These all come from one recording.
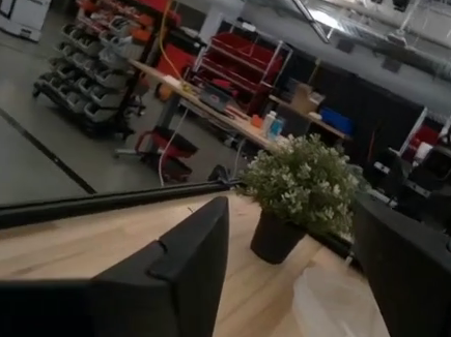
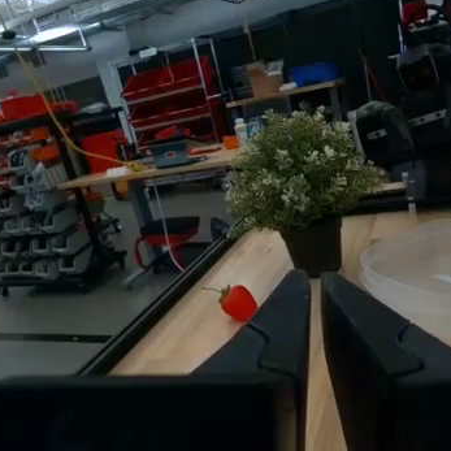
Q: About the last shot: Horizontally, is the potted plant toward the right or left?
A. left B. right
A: B. right
